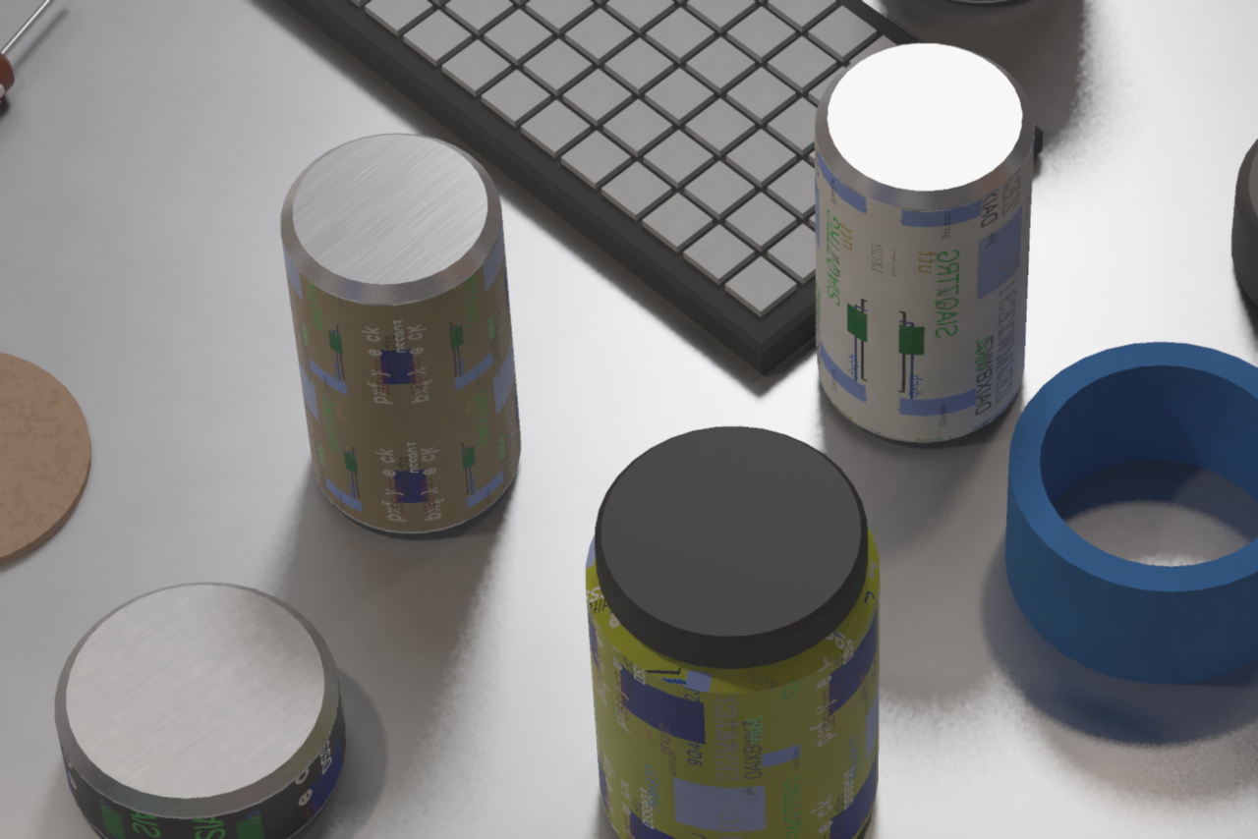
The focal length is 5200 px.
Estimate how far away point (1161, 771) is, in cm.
155.6
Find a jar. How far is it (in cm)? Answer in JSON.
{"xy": [734, 642], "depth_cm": 143.4}
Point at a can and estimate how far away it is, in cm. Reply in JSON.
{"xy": [403, 331], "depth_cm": 153.5}
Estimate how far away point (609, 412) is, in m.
1.646
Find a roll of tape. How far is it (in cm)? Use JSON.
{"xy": [1104, 587], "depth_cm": 154.4}
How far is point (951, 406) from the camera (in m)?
1.617
